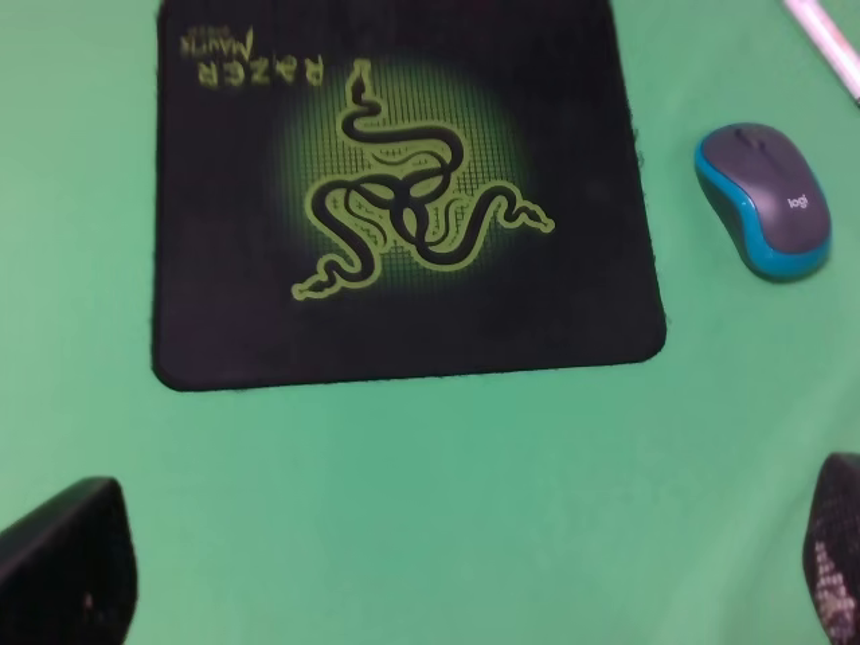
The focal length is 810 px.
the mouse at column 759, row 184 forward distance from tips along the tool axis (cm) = 34
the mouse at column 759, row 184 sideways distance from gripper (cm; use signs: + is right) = +17
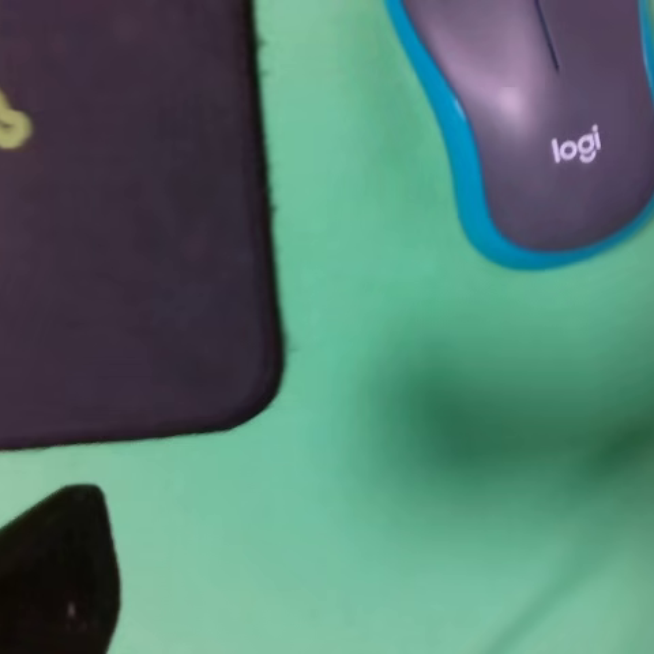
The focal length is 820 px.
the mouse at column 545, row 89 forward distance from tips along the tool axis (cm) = 8
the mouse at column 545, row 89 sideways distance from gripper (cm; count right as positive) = +2
